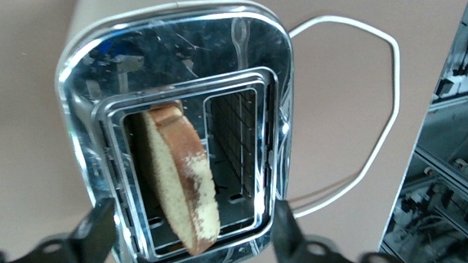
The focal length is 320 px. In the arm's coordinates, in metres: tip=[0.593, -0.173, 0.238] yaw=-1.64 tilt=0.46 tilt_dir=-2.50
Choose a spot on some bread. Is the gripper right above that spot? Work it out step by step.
Bread: at (179, 177)
Going straight down, the gripper lands at: (190, 193)
Offset right in the picture ≈ -0.005 m
Offset up in the picture ≈ 0.008 m
Picture right, in the arm's axes = (cos(yaw), sin(yaw)) = (cos(-1.64), sin(-1.64)) = (-0.069, -0.998)
Picture up, in the arm's axes = (-sin(yaw), cos(yaw)) = (0.998, -0.069)
Move = offset right × picture right + offset up × picture up = -0.005 × (-0.069, -0.998) + 0.008 × (0.998, -0.069) = (0.008, 0.004) m
Goal = tip + move = (0.593, -0.173) + (0.008, 0.004) = (0.601, -0.169) m
Distance to move = √(0.008² + 0.004²) = 0.009 m
Lined up (within 0.02 m)? 0.009 < 0.02, so yes
